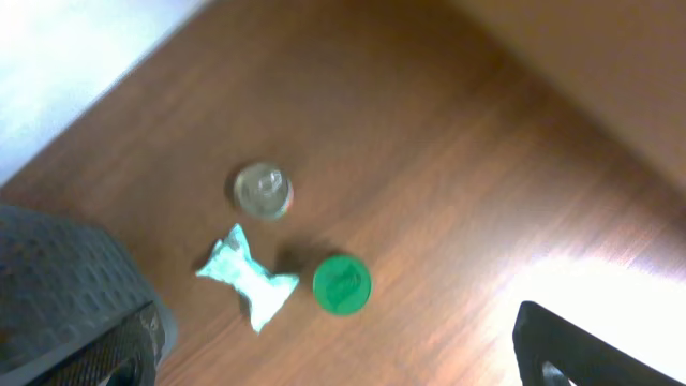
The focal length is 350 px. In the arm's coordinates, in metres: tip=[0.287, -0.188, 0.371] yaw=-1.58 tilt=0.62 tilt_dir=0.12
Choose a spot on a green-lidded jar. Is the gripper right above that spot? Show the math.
Green-lidded jar: pixel (341, 283)
Spot straight below the gripper: (364, 273)
Error right in the image ≈ -0.026 m
Error up in the image ≈ -0.012 m
Image right, in the arm's axes = (cos(yaw), sin(yaw)) = (cos(-1.58), sin(-1.58)) = (-0.009, -1.000)
Image up, in the arm's axes = (-sin(yaw), cos(yaw)) = (1.000, -0.009)
Move = error right × image right + error up × image up = -0.026 × (-0.009, -1.000) + (-0.012) × (1.000, -0.009) = (-0.012, 0.026) m
Goal = tip + move = (0.287, -0.188) + (-0.012, 0.026) = (0.275, -0.162) m
Distance to move = √((-0.012)² + 0.026²) = 0.029 m
Lined up (within 0.02 m)? 0.029 ≥ 0.02, so no
